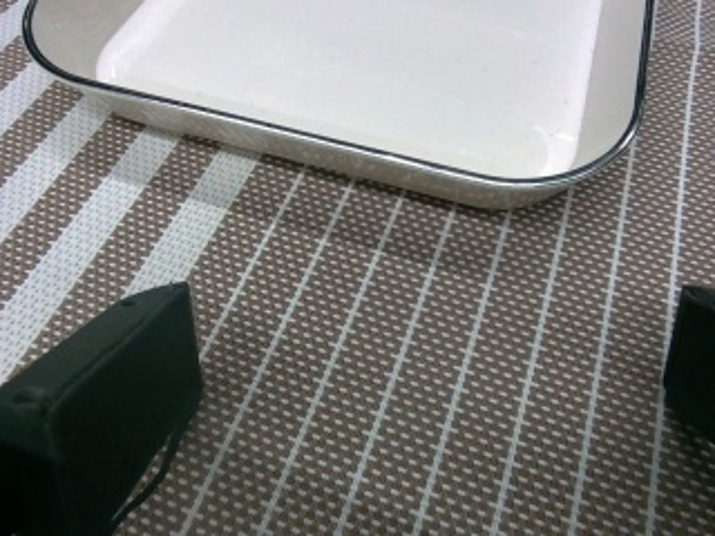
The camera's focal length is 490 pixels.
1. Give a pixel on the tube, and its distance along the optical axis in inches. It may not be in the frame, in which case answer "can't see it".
can't see it
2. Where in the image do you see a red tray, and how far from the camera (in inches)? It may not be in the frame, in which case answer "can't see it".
can't see it
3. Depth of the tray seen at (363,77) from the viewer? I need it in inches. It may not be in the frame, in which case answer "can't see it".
5.3 inches
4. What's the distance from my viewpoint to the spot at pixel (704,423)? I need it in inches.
3.0 inches
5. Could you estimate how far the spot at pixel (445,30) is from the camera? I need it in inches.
5.6 inches
